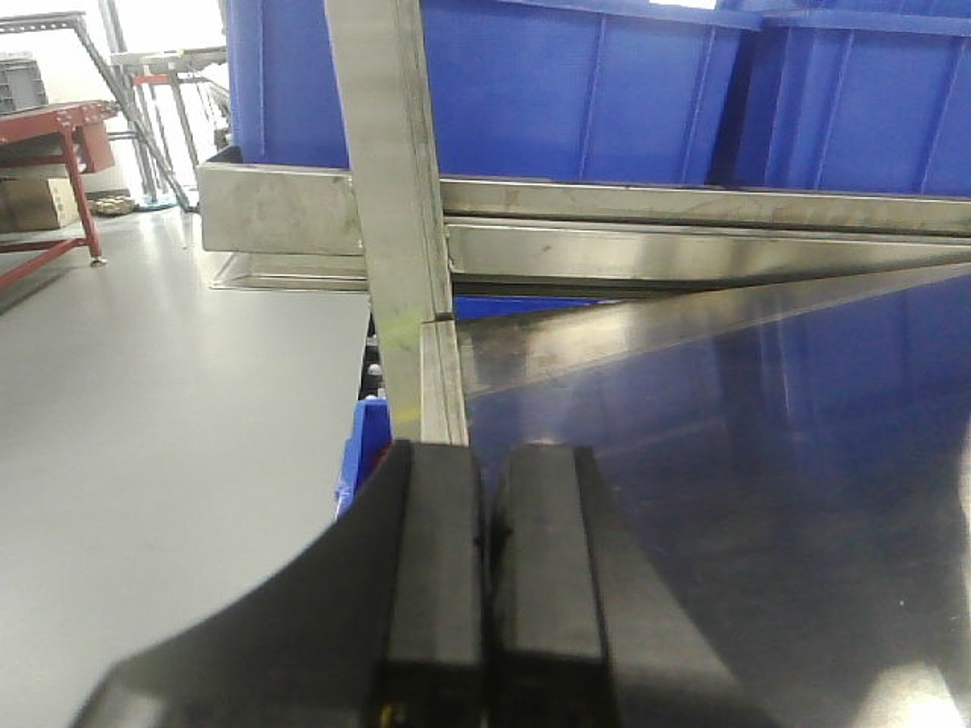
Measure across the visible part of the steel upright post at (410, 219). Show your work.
True span ≈ 5.9 cm
Edges: (362, 226), (441, 215)
Span in the image = sqrt((441 - 362)^2 + (226 - 215)^2) = 80 px
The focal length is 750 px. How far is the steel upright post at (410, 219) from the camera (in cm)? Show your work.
Depth = focal length * true span / span in the image = 750 * 5.9 / 80 = 55.3 cm
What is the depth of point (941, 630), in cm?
26.4
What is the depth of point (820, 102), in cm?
63.7
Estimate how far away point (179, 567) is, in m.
1.437
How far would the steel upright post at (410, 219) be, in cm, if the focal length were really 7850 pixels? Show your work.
Depth = focal length * true span / span in the image = 7850 * 5.9 / 80 = 578.9 cm
